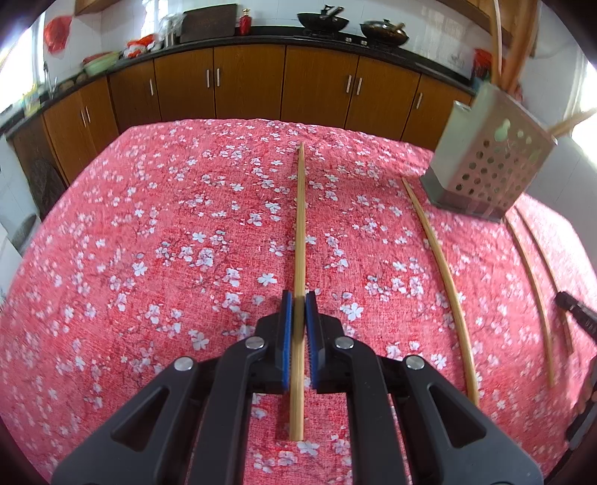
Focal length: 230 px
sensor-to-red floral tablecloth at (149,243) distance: 14.2 cm
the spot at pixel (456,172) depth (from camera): 17.4 cm
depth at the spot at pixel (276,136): 25.6 cm
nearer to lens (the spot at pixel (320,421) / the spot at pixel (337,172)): The spot at pixel (320,421)
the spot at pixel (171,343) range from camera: 10.4 cm
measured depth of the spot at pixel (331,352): 7.6 cm
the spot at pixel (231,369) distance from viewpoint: 6.3 cm
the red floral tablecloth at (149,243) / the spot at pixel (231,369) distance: 12.4 cm
